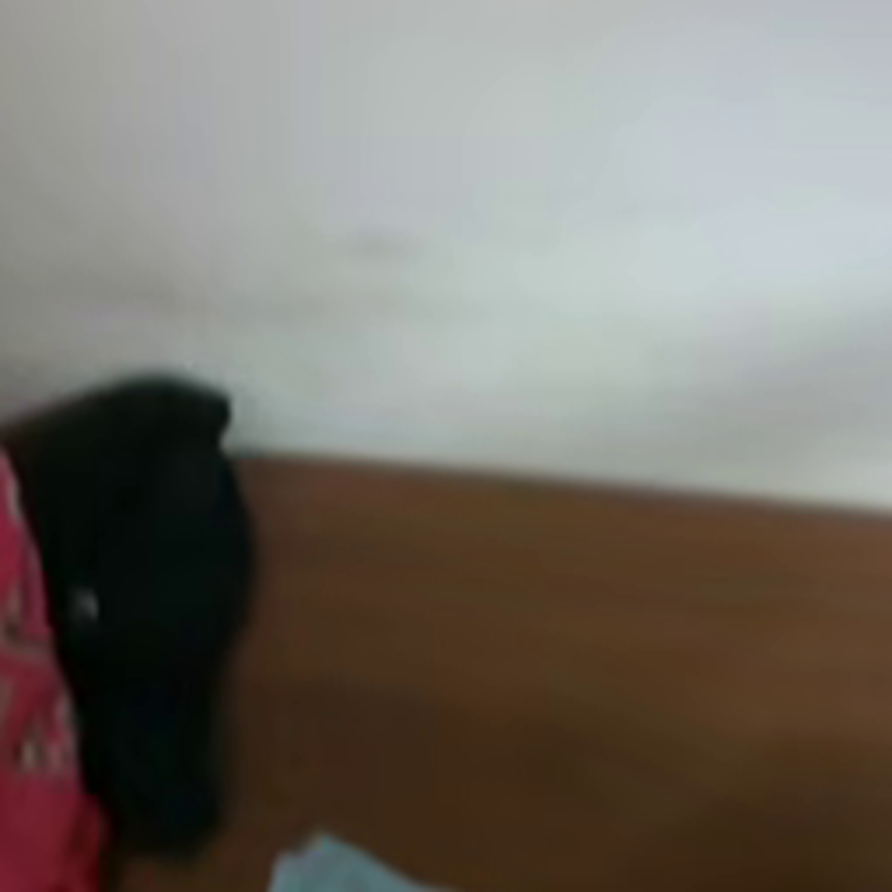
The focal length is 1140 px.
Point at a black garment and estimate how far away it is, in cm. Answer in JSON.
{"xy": [138, 526], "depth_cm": 61.2}
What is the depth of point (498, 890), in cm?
55.6
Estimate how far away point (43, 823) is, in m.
0.528
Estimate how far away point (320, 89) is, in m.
0.479
